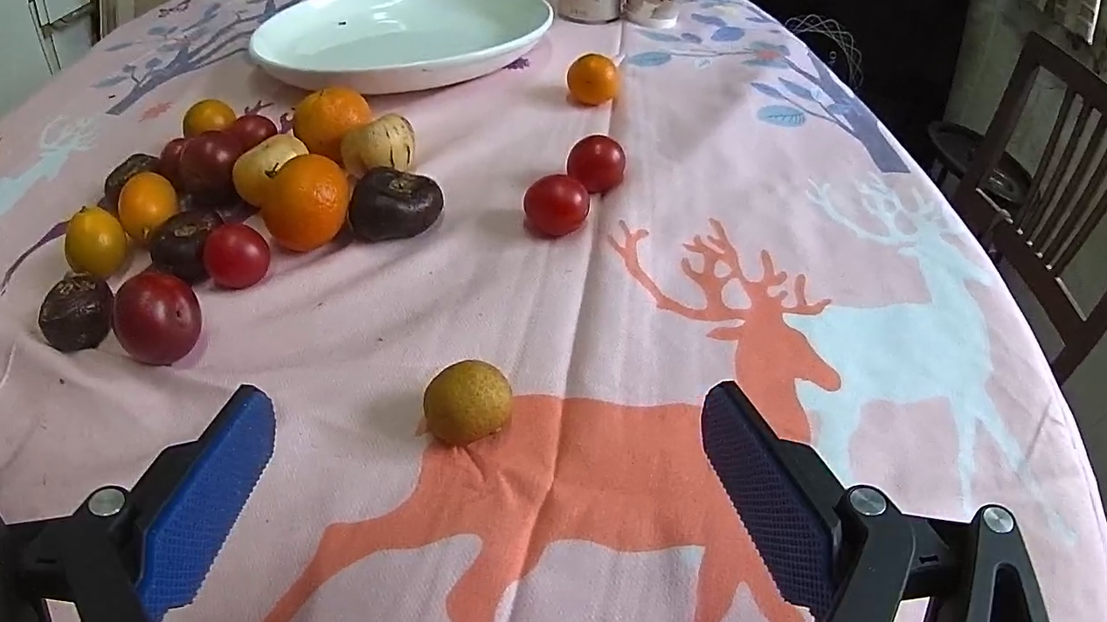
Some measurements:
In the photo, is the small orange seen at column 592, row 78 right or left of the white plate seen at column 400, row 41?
right
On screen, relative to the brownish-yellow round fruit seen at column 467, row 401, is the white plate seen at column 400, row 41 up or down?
up
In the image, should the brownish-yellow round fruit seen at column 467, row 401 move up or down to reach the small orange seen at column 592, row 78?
up
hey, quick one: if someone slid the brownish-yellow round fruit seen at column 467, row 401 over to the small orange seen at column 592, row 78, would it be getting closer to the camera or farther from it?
farther
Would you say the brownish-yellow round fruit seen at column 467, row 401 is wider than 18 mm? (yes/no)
yes
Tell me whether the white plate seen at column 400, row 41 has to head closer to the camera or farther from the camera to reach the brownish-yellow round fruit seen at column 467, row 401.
closer
